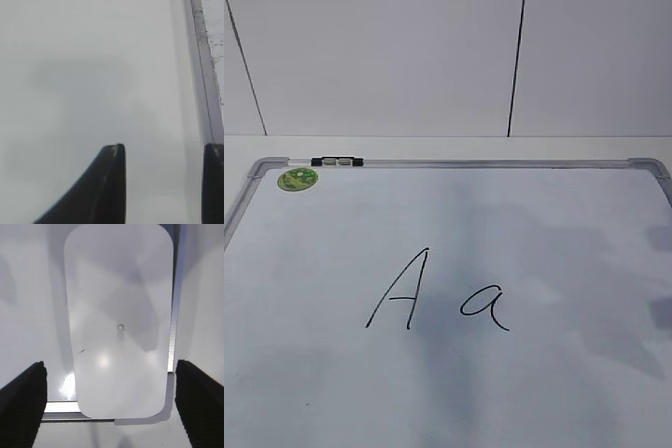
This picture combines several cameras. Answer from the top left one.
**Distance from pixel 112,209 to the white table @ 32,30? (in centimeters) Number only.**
36.4

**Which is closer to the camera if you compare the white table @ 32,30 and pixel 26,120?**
pixel 26,120

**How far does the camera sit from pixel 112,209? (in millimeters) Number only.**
96

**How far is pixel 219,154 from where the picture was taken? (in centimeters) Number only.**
10.8

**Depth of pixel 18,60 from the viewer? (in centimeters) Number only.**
41.4

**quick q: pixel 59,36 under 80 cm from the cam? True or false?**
True

